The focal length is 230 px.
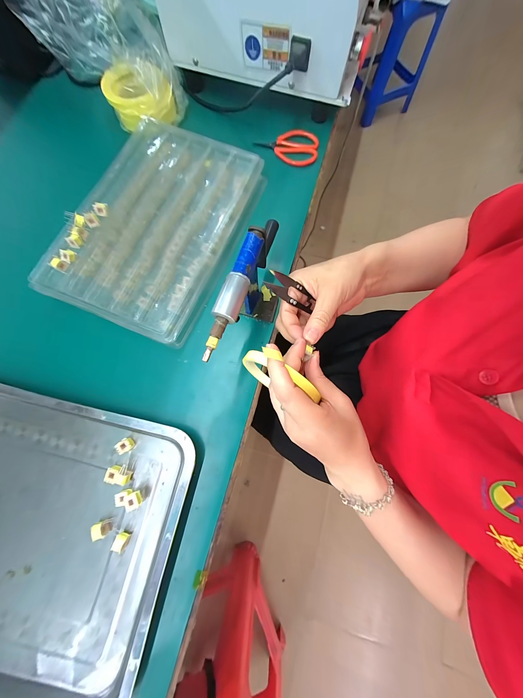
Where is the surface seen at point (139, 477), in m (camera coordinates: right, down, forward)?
(-0.151, 0.159, 0.285)

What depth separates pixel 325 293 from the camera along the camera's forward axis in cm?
23.9

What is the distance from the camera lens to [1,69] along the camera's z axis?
437 millimetres

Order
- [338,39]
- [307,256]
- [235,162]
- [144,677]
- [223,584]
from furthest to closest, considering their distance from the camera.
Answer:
1. [307,256]
2. [223,584]
3. [338,39]
4. [235,162]
5. [144,677]

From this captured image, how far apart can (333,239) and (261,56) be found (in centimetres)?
102.8

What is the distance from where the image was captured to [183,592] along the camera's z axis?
258 millimetres

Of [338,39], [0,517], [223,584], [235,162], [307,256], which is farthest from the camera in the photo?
[307,256]

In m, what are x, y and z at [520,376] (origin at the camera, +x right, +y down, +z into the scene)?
(0.178, 0.019, 0.157)

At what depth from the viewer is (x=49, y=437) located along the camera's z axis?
0.295 metres

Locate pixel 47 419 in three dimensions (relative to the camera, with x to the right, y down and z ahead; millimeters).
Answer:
(-281, 92, 301)

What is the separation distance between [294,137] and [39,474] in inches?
25.38

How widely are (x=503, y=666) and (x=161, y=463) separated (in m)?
0.351

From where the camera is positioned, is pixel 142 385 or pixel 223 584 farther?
pixel 223 584

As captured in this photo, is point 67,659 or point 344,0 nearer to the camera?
point 67,659

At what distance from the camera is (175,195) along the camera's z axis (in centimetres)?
35.7

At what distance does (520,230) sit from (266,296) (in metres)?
0.264

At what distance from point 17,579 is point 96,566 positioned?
3.37 inches

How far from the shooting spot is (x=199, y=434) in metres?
0.304

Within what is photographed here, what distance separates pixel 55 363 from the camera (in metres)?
0.307

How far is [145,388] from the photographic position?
0.333 metres

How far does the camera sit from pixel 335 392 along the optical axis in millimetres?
222

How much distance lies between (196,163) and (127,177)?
0.112 m

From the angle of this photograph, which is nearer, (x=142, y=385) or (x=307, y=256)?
(x=142, y=385)
